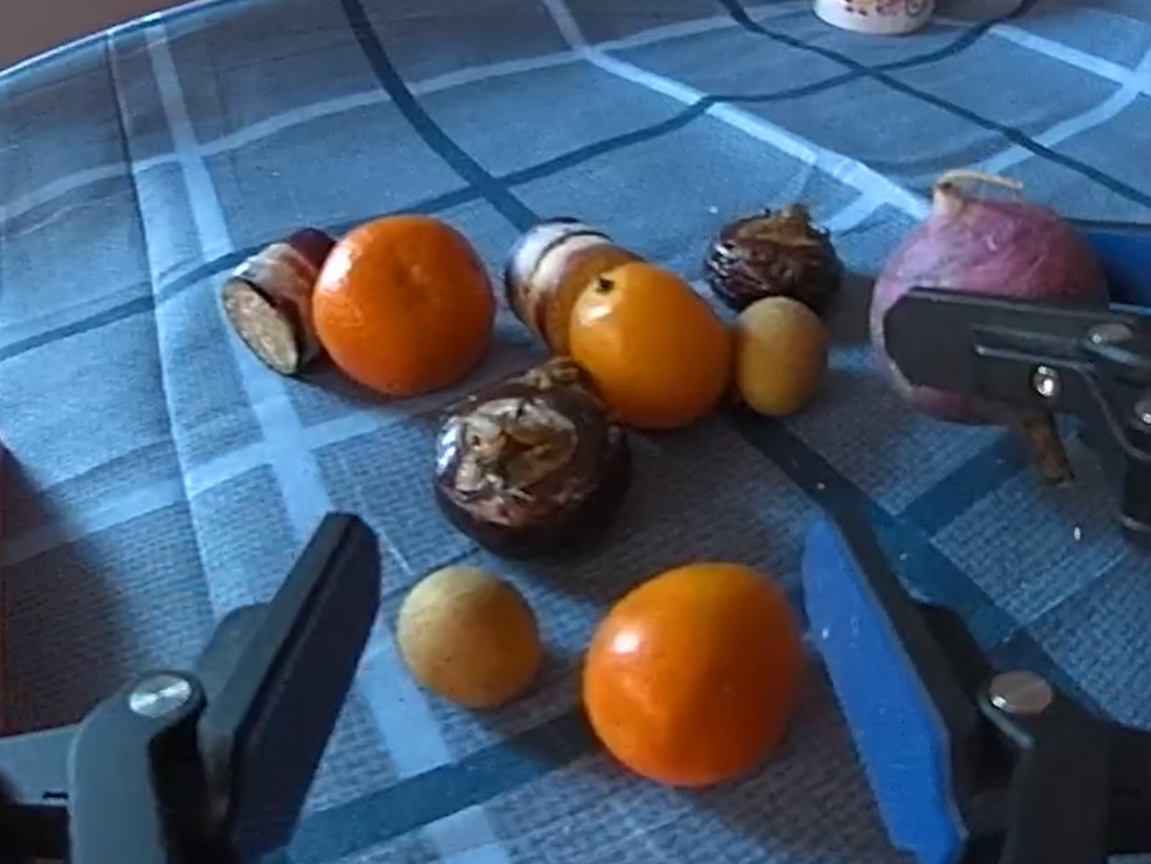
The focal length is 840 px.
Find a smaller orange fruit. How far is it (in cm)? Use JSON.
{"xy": [655, 348], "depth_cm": 18.7}
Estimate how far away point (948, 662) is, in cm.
7.7
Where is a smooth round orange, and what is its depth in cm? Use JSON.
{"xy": [693, 666], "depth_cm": 11.9}
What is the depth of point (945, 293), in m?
0.14
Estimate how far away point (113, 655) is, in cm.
15.4
